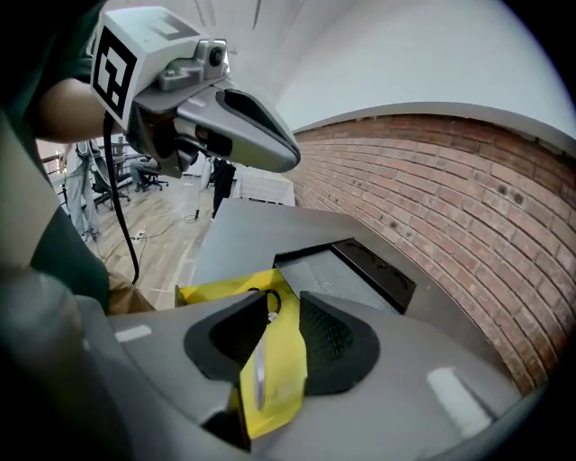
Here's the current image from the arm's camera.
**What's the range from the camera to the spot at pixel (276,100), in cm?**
Approximately 315.2 cm

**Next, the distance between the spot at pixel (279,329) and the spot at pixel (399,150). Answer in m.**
Approximately 0.924 m

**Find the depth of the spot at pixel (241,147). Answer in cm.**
Approximately 8.9 cm

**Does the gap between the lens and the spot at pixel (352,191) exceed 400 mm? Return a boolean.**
True

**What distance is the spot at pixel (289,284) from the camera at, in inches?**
Approximately 7.8 in

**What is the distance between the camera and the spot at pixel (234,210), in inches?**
Approximately 20.9 in

